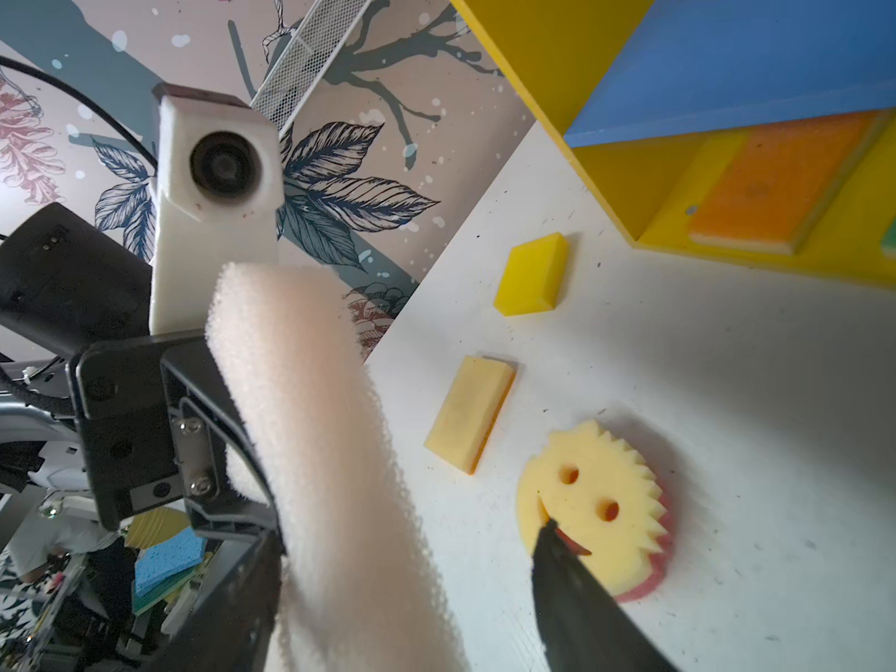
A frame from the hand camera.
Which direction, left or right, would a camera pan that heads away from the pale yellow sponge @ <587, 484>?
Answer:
Left.
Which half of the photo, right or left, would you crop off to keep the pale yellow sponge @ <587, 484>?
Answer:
Left.
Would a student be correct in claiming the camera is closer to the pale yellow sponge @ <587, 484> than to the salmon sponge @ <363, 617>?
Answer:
No.
